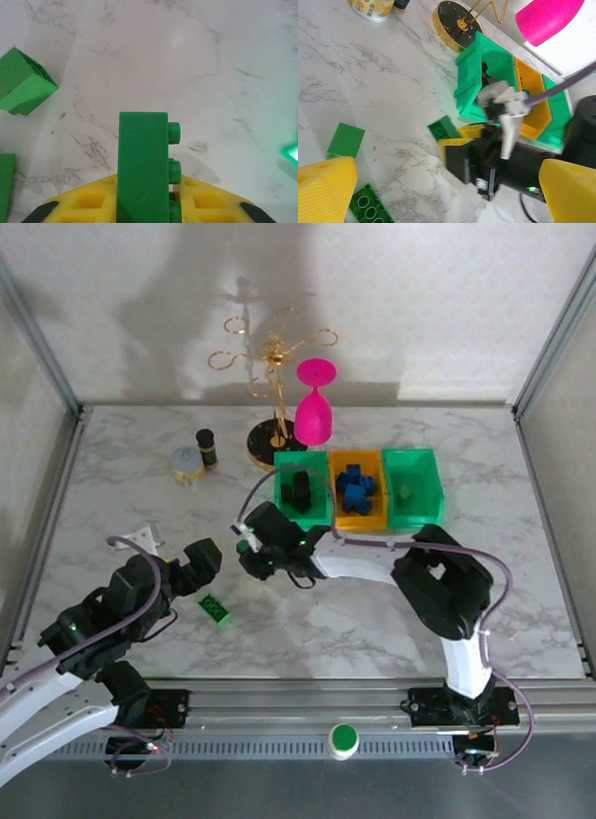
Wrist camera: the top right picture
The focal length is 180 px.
jaw tip to the loose green brick at column 346, row 140 distance:
6.8 inches
